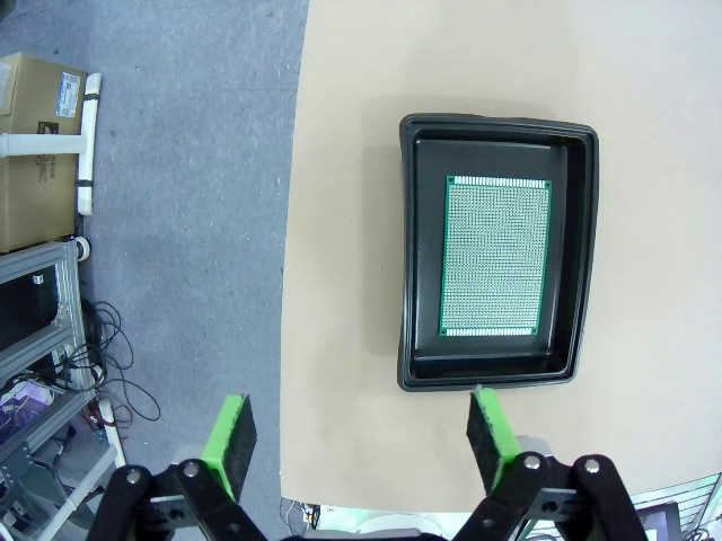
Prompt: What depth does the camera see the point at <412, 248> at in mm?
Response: Approximately 258 mm

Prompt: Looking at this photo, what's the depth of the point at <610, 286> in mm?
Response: Approximately 290 mm

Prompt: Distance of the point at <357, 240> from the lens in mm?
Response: Approximately 288 mm

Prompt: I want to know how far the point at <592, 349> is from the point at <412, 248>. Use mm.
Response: Approximately 189 mm

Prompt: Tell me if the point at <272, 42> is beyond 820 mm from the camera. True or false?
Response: True

